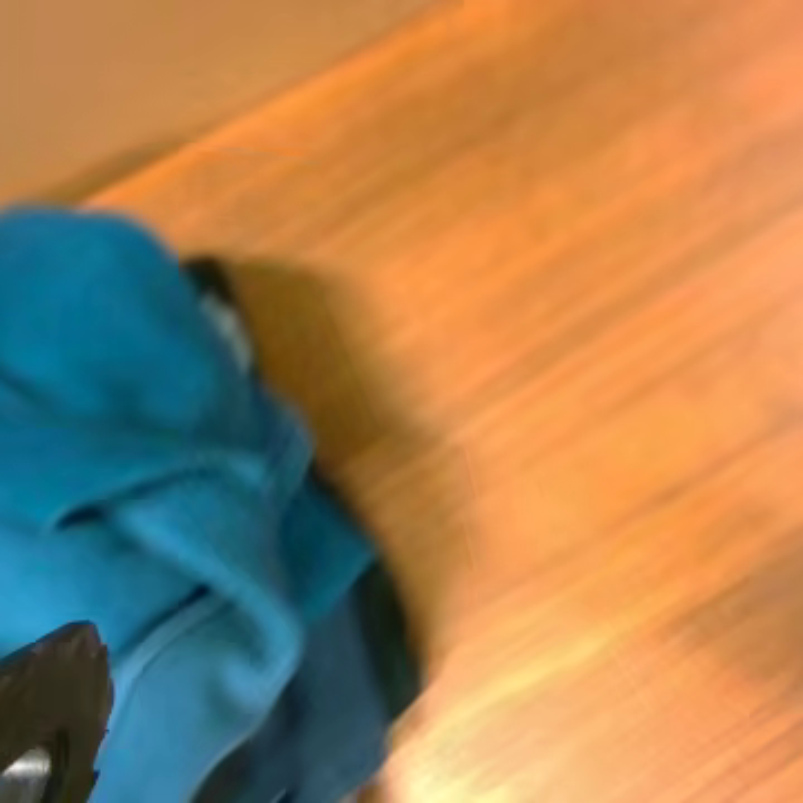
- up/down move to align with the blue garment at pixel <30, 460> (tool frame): 2.0 in down
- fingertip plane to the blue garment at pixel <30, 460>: 5.3 in
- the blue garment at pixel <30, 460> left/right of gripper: left
